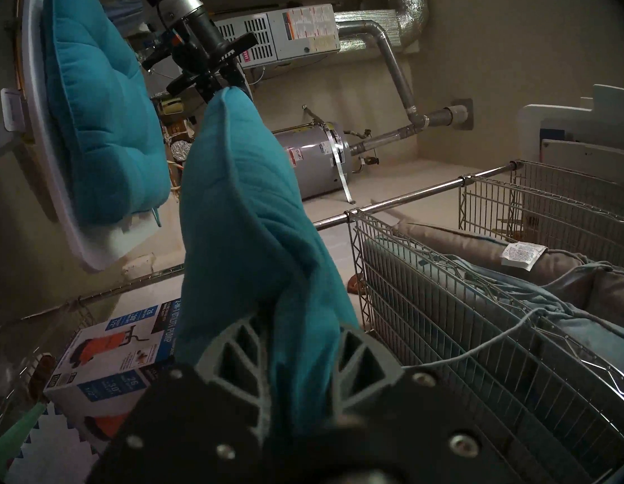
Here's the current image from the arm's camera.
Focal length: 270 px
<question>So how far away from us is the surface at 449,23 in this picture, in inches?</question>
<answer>83.1 in.</answer>
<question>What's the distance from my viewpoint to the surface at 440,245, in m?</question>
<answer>0.584 m.</answer>
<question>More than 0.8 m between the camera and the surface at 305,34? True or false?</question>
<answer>True.</answer>
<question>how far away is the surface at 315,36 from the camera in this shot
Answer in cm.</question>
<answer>183.6 cm.</answer>
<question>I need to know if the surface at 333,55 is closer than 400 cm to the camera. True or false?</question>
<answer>True.</answer>
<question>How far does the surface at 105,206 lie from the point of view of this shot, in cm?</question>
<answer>39.6 cm.</answer>
